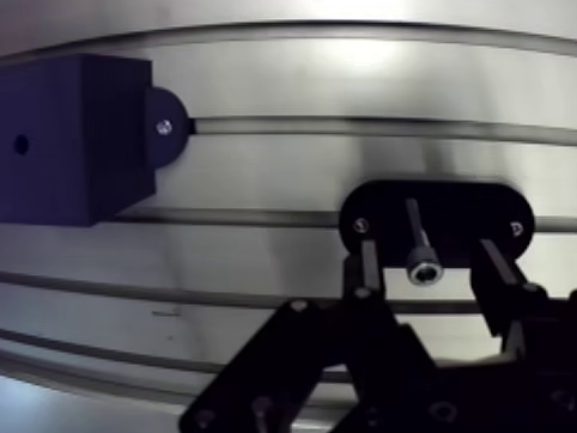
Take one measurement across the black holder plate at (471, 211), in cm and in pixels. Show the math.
Physical span ≈ 10.3 cm
Edge pixels: (339, 222), (534, 226)
Apparent span = sqrt((534 - 339)^2 + (226 - 222)^2) = 195 px
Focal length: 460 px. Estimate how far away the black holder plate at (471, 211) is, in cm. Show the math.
Distance = focal length * physical span / apparent span = 460 * 10.3 / 195 = 24.3 cm
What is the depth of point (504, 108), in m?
0.225
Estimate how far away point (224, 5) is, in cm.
21.6
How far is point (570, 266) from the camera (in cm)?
24.7
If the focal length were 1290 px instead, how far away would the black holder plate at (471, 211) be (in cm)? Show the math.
Distance = focal length * physical span / apparent span = 1290 * 10.3 / 195 = 68.1 cm
